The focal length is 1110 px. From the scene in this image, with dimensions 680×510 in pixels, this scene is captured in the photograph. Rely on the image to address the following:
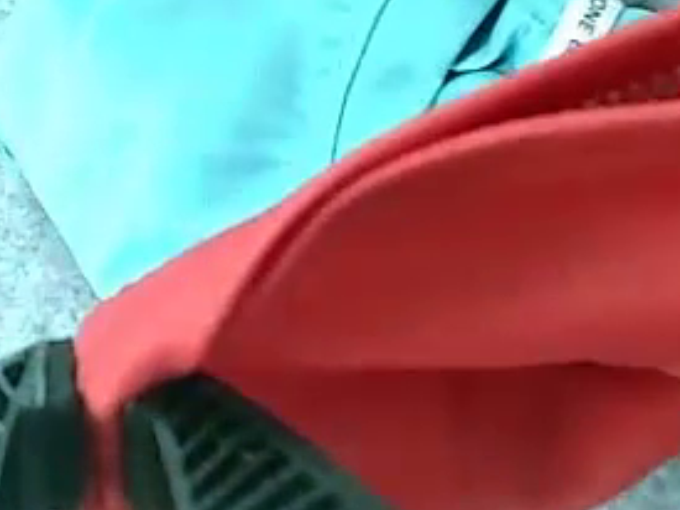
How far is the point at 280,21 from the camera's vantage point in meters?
0.265

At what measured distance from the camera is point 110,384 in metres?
0.121

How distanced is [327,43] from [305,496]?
175mm

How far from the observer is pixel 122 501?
12.2 centimetres

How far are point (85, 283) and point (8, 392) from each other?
0.199 meters

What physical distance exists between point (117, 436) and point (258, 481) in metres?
0.022

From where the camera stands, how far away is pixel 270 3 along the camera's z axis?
265 millimetres

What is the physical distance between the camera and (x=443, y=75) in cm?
25.4

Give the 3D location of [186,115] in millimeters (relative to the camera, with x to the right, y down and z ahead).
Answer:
(-36, -33, 261)

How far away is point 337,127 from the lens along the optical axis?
0.260 metres

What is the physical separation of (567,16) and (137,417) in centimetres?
15.7

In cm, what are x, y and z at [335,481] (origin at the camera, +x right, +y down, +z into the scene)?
(-0.1, 2.1, 10.5)

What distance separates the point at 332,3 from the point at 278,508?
0.176 metres

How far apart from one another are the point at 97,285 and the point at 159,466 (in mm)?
163

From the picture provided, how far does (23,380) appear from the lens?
121 mm

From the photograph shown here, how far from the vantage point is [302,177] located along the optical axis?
25.8cm

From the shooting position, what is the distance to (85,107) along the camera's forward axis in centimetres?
27.1

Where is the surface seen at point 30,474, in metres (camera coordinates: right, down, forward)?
(-0.032, 0.023, 0.114)
